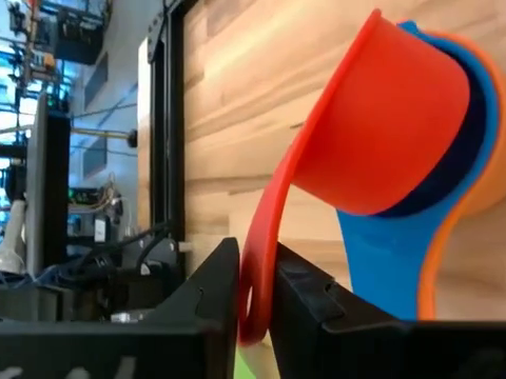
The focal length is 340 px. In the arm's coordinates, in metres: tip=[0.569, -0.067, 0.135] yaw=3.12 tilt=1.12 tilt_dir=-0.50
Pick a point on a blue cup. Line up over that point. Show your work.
Blue cup: at (381, 264)
Where the gripper would land: (389, 241)
Offset right in the image ≈ -0.005 m
Offset up in the image ≈ -0.010 m
Image right, in the arm's axes = (cos(yaw), sin(yaw)) = (cos(3.12), sin(3.12)) = (-1.000, 0.022)
Image up, in the arm's axes = (-sin(yaw), cos(yaw)) = (-0.022, -1.000)
Move = offset right × image right + offset up × image up = -0.005 × (-1.000, 0.022) + (-0.010) × (-0.022, -1.000) = (0.005, 0.010) m
Goal = tip + move = (0.569, -0.067) + (0.005, 0.010) = (0.574, -0.057) m
Distance to move = √(0.005² + 0.010²) = 0.011 m
Lined up before moving (within 0.02 m)? 0.011 < 0.02, so yes
